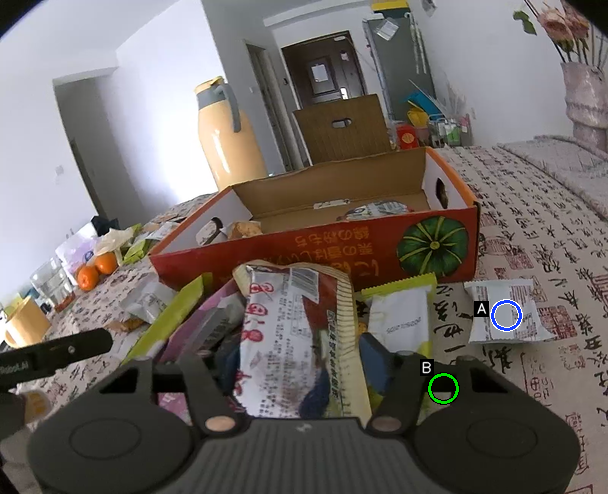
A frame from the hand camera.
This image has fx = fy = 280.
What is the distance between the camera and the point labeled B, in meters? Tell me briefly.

Around 0.077 meters.

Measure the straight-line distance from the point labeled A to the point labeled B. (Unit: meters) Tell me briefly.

Just about 0.126 meters.

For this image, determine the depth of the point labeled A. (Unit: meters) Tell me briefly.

Maybe 0.158 meters.

